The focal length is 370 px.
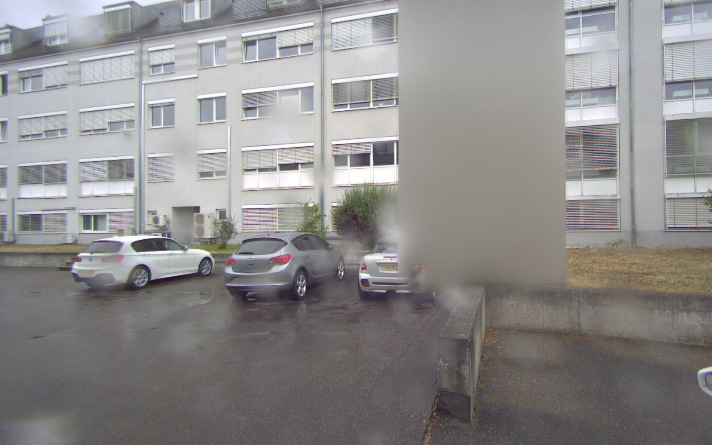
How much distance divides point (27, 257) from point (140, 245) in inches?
428

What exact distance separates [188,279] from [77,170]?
1742cm

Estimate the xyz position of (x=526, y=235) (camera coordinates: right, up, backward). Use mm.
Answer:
(7703, -586, -16571)

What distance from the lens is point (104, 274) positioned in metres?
9.76

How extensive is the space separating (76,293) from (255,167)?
39.1 feet

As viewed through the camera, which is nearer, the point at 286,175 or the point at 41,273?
the point at 41,273

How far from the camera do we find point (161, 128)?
21738 millimetres

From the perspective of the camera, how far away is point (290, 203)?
1958 centimetres

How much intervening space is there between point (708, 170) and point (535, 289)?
15657 mm

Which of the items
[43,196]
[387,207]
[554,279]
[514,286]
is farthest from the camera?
[43,196]

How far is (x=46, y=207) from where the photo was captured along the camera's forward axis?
78.7 ft

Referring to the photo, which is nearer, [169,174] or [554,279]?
[554,279]

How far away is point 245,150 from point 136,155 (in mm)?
7267

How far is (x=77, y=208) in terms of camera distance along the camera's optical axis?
76.6ft

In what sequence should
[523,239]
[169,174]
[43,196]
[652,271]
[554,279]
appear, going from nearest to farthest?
[554,279], [652,271], [523,239], [169,174], [43,196]

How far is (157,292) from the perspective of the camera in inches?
431

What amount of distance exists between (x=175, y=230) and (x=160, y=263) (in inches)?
468

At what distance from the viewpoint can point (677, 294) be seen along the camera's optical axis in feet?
15.8

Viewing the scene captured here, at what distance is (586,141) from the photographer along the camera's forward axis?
1601 cm

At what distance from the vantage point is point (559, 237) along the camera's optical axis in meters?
16.2

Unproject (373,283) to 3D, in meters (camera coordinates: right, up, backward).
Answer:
(0.38, -1.27, -7.94)

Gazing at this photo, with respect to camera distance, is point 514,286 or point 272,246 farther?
point 272,246

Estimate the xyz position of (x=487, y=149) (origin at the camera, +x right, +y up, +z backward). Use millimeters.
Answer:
(6113, 3226, -17022)
